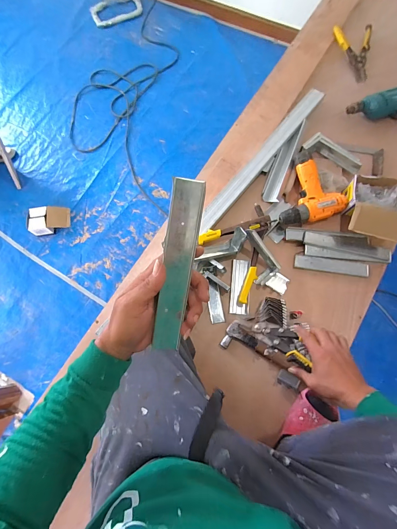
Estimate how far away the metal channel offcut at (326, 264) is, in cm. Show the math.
Opposite edges: (294, 260), (369, 271)
Physical size across the line of sight ~ 21.0 cm
Apparent size = sqrt((369 - 294)**2 + (271 - 260)**2) = 76 px
Focal length ~ 270 px
Distance = focal length * physical size / apparent size = 270 * 21.0 / 76 = 74.6 cm
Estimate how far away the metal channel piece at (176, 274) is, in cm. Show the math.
Opposite edges: (190, 179), (164, 349)
Physical size across the line of sight ~ 21.5 cm
Apparent size = sqrt((190 - 164)**2 + (349 - 179)**2) = 172 px
Distance = focal length * physical size / apparent size = 270 * 21.5 / 172 = 33.8 cm
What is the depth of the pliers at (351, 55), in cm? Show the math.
Opposite edges: (366, 25), (366, 80)
Physical size across the line of sight ~ 19.2 cm
Apparent size = 80 - 25 = 55 px
Distance = focal length * physical size / apparent size = 270 * 19.2 / 55 = 94.3 cm
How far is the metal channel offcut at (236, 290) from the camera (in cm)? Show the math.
Opposite edges: (239, 259), (238, 315)
Physical size across the line of sight ~ 15.1 cm
Apparent size = sqrt((239 - 238)**2 + (315 - 259)**2) = 56 px
Distance = focal length * physical size / apparent size = 270 * 15.1 / 56 = 72.8 cm
